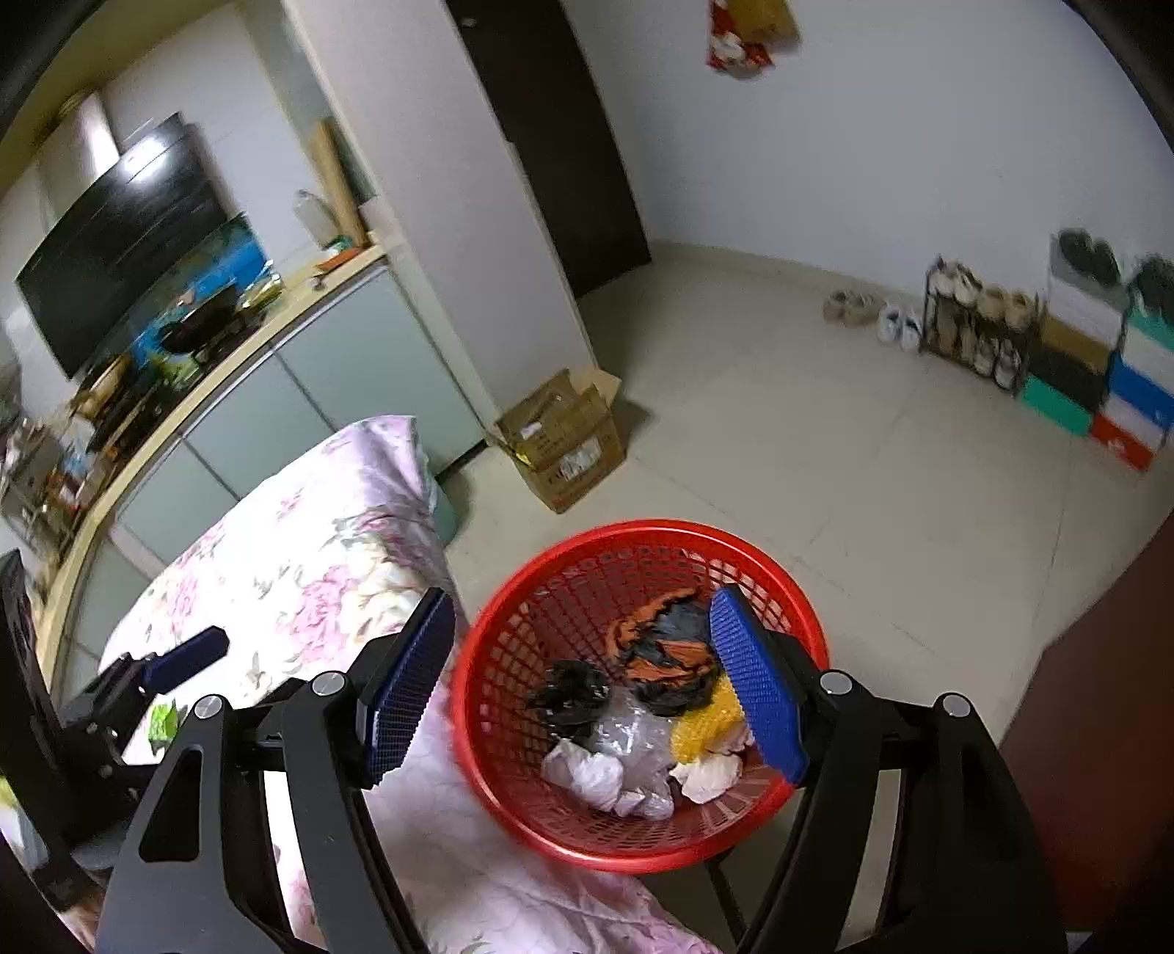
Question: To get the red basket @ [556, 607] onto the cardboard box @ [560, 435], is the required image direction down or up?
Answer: up

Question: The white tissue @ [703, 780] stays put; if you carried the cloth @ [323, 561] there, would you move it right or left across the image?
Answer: right

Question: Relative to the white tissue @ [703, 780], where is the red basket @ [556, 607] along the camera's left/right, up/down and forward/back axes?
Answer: 104 mm left, 128 mm up, 32 mm forward

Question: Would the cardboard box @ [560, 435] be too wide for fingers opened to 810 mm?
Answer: no

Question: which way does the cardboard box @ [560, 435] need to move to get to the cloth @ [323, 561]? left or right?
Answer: left

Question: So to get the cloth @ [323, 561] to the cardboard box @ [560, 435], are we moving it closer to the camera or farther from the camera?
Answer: farther

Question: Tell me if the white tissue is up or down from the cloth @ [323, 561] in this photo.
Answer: down

